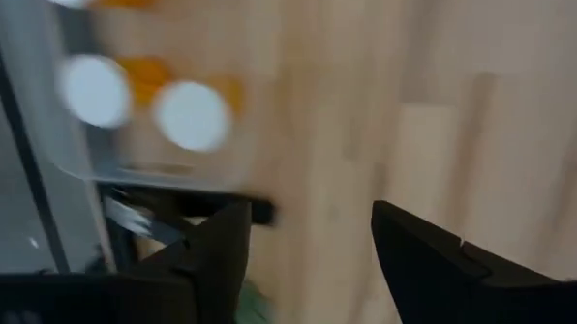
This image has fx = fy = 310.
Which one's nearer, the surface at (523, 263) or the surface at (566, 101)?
The surface at (566, 101) is in front.
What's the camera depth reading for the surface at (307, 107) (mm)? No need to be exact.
Approximately 249 millimetres.
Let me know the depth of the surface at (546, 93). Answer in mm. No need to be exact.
Estimated at 229 millimetres.
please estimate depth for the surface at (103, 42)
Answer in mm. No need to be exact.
Roughly 243 millimetres.
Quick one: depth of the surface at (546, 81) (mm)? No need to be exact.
Approximately 227 millimetres.
